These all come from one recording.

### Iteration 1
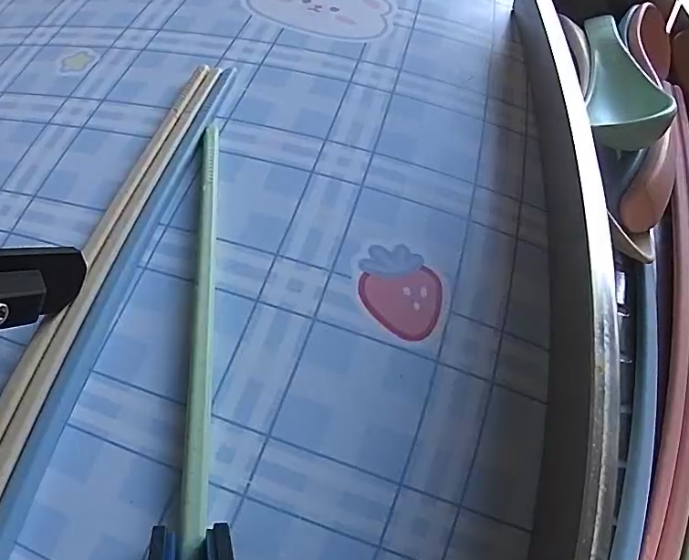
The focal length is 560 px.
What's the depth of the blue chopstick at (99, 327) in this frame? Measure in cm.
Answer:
About 14.3 cm.
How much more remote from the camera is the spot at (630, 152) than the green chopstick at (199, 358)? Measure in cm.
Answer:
It's 2.8 cm farther away.
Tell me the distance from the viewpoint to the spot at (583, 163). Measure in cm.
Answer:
The depth is 13.9 cm.

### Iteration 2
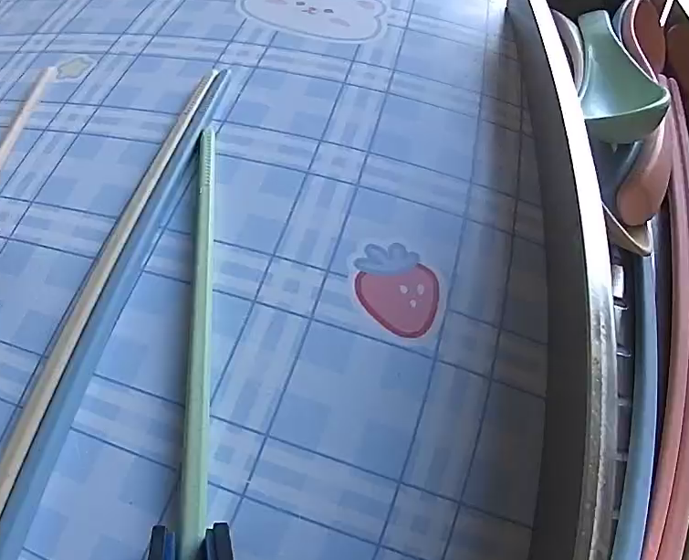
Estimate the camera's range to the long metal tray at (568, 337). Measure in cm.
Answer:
Close to 13.1 cm.
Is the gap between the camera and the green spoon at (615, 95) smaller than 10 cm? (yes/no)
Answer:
no
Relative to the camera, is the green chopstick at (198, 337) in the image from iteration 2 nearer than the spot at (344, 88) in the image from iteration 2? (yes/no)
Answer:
yes
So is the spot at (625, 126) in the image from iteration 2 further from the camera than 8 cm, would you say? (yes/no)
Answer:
yes
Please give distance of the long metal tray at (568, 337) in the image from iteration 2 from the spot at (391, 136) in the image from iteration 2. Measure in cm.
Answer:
Roughly 9.6 cm.
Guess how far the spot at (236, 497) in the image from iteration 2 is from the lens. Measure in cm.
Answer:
12.5 cm, roughly.
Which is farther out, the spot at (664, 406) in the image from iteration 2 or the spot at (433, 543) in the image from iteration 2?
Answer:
It's the spot at (664, 406) in the image from iteration 2.
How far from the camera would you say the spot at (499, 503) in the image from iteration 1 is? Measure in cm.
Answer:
Around 13.2 cm.
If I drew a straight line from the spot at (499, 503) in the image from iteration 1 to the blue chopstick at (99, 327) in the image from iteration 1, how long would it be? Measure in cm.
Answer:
That's roughly 11.7 cm.
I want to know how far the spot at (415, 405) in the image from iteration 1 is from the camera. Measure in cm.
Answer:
Roughly 14.3 cm.
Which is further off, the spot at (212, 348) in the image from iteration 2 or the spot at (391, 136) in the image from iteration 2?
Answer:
I think the spot at (391, 136) in the image from iteration 2.
